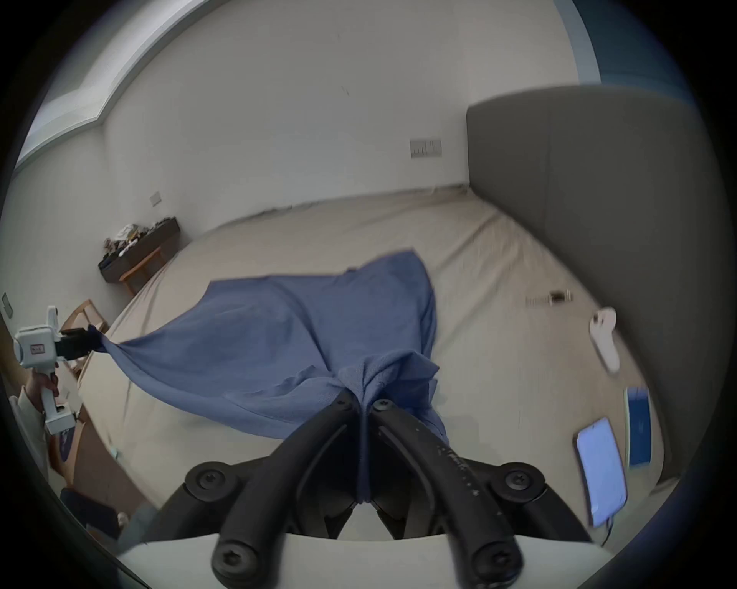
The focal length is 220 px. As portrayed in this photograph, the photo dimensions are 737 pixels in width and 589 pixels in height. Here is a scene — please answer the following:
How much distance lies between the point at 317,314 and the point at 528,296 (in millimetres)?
442

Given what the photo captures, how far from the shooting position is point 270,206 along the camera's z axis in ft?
4.220

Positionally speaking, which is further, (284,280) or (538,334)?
(284,280)

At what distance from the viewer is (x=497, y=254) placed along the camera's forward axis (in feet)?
1.713

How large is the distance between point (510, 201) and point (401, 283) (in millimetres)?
620

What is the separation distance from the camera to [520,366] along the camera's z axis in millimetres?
277

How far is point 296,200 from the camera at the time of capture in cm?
125.8

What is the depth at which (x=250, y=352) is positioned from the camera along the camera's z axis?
340 millimetres

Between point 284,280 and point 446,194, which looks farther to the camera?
point 446,194

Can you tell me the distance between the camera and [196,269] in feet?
2.647

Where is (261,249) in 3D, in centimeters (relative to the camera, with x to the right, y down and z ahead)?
(-43.4, -18.5, 80.3)

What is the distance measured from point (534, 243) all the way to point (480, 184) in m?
0.556

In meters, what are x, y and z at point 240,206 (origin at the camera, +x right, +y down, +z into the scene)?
(-0.903, -0.625, 1.283)

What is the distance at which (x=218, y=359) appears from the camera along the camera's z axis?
323 millimetres

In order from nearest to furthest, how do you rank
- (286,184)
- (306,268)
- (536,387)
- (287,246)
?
(536,387), (306,268), (287,246), (286,184)

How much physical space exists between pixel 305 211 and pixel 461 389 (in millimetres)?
1149

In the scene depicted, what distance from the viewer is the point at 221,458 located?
0.214 m

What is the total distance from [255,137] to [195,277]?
36.32 inches

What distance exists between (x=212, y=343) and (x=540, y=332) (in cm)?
61.3

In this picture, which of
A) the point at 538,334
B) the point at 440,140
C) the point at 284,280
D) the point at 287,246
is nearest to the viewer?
the point at 538,334

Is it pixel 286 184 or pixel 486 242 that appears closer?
pixel 486 242

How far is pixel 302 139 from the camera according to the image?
101.1cm

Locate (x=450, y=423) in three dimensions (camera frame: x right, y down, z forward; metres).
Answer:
(0.107, 0.167, 0.239)
